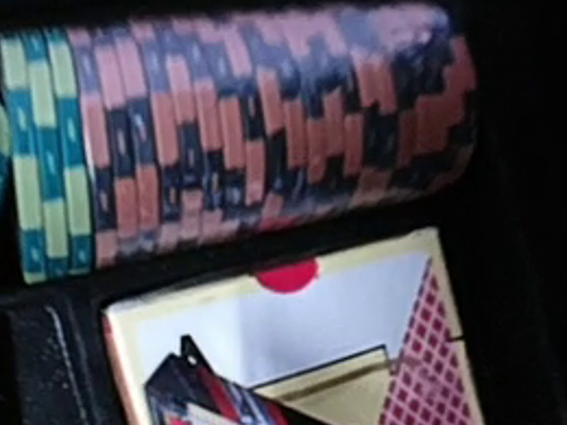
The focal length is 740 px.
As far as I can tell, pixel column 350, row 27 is 12 cm from the camera.
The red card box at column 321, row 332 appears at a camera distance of 13 cm.
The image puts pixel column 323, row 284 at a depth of 13 cm.
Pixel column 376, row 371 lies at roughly 13 cm from the camera.
